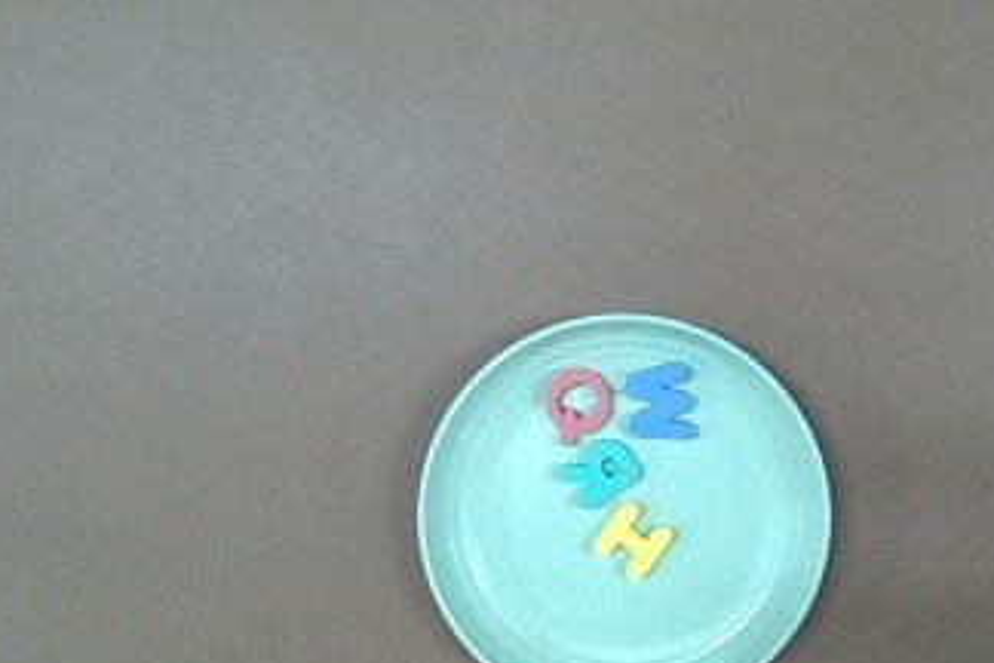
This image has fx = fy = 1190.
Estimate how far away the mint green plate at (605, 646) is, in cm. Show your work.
Real size ≈ 20.0 cm
Edge pixels: (441, 425), (809, 609)
Size in the image = √((809 - 441)² + (609 - 425)²) = 411 px
Distance = focal length · real size / size in the image = 1190 · 20.0 / 411 = 57.9 cm
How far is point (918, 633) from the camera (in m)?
0.610
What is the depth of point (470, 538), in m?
0.594
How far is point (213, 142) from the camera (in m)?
0.582
